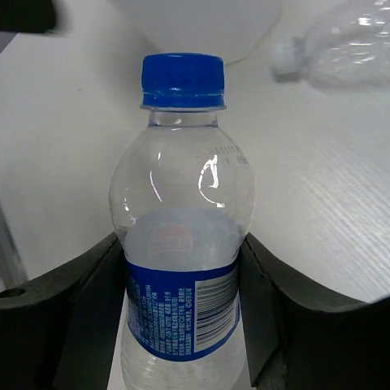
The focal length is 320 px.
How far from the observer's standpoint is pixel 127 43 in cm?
45.7

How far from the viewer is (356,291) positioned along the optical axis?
25.4cm

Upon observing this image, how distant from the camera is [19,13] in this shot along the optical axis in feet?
0.48

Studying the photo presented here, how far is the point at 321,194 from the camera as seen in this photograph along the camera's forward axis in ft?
0.94

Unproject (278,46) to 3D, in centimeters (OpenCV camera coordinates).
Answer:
(8.1, -14.6, 31.0)

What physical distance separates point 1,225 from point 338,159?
46.2cm

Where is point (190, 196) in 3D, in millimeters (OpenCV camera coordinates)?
(-1, 0, 108)

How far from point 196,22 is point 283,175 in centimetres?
16.8

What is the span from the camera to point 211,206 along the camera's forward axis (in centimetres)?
10.9

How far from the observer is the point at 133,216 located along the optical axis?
11.6 cm

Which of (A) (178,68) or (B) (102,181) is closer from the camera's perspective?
(A) (178,68)

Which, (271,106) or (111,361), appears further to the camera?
(271,106)

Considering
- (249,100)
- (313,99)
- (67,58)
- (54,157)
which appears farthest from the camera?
(67,58)

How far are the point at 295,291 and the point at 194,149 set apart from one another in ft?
0.19

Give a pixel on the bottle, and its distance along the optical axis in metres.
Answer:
(181, 244), 0.111 metres

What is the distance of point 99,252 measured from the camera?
0.11 meters

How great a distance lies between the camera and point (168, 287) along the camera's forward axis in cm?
11.4
